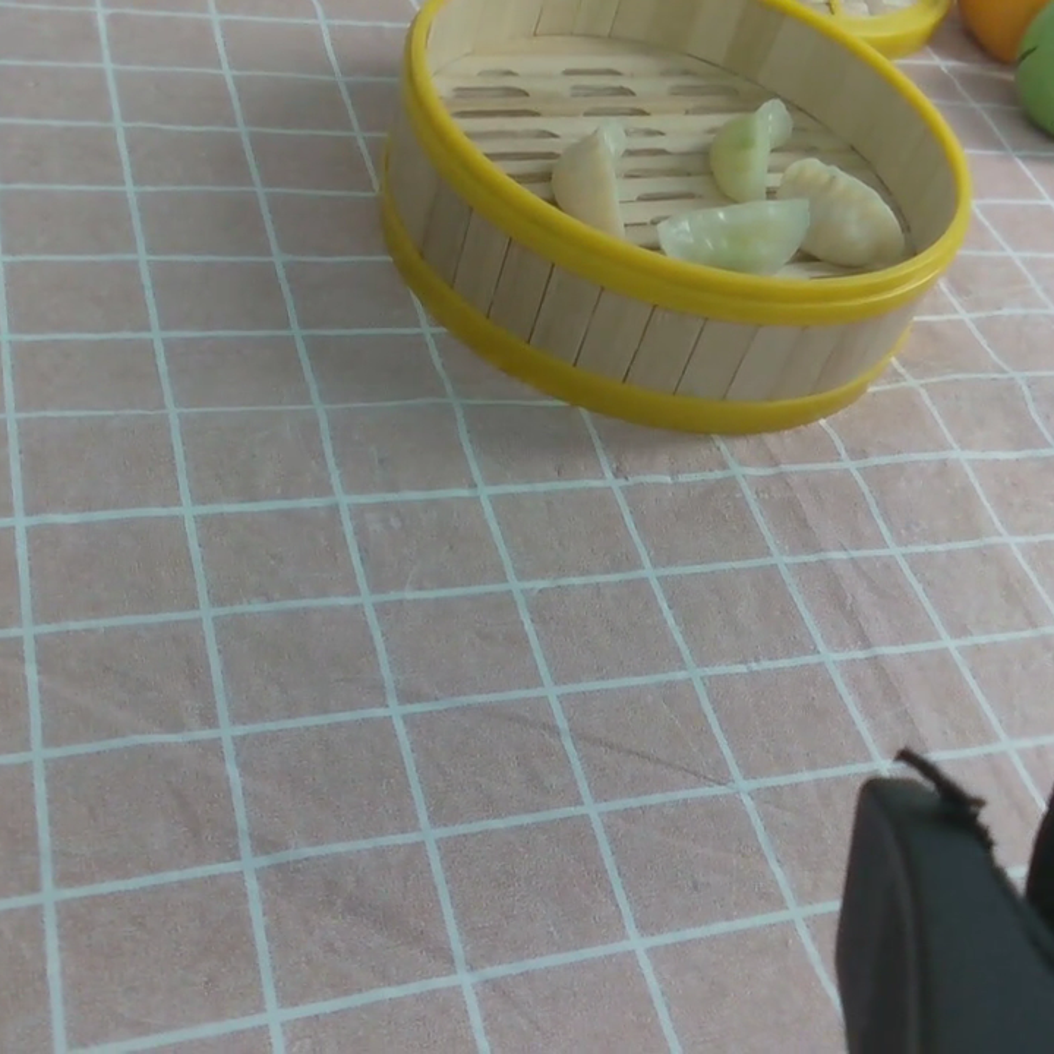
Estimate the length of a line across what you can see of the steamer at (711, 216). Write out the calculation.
Physical span ≈ 21.6 cm
Edge pixels: (382, 216), (969, 216)
Apparent span = 969 − 382 = 587 px
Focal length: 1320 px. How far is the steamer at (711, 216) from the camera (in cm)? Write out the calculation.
Distance from the camera = focal length × physical span / apparent span = 1320 × 21.6 / 587 = 48.6 cm
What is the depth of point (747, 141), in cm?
52.9
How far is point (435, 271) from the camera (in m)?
0.48
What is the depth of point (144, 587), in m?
0.39
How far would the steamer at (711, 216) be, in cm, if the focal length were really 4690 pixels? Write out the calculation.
Distance from the camera = focal length × physical span / apparent span = 4690 × 21.6 / 587 = 172.6 cm
